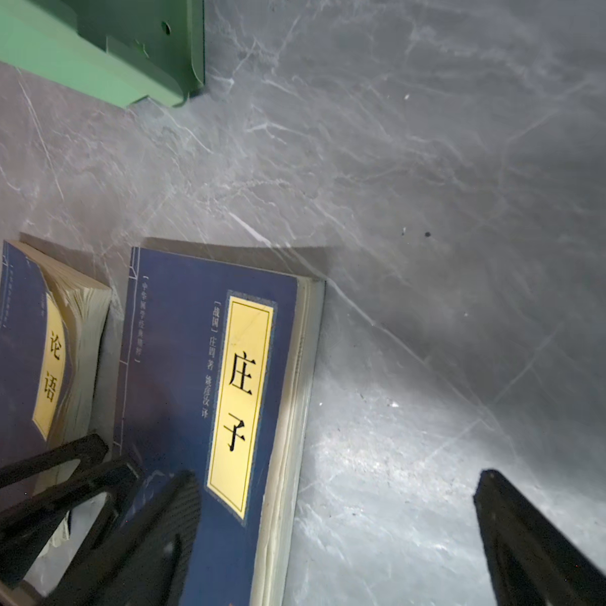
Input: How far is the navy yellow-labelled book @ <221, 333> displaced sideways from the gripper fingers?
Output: I'd say 6.1 centimetres to the left.
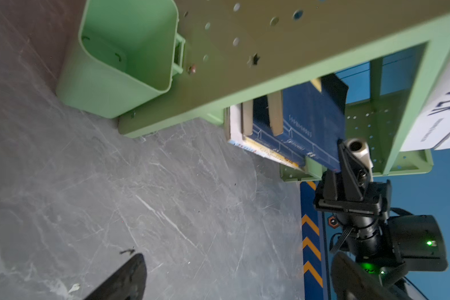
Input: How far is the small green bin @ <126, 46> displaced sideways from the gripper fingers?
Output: I'd say 13.0 centimetres to the left.
